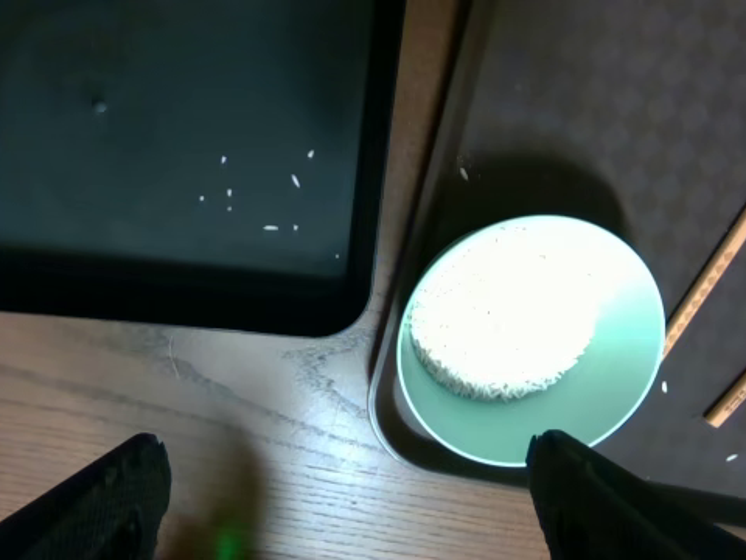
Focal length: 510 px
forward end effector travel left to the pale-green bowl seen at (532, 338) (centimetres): 14.9
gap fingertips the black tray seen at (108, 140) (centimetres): 20.8
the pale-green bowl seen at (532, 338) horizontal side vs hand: right
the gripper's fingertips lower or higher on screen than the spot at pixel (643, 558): higher
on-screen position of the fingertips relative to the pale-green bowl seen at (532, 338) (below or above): below
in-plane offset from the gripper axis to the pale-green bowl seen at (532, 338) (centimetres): right by 9.7, down by 6.8
